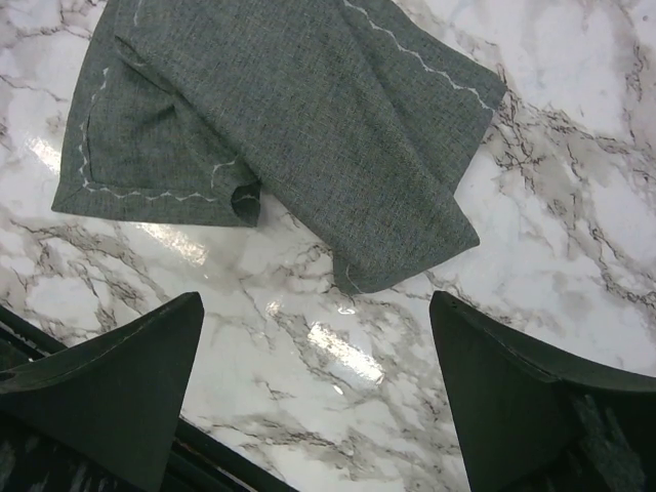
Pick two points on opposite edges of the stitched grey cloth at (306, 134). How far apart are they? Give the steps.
Real size ≈ 28.8 cm
Edges: (75, 93), (467, 164)
Size in pixels = √((467 − 75)² + (164 − 93)²) = 398 px
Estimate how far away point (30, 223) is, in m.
0.300
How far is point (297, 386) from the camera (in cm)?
31.8
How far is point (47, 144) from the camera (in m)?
0.294
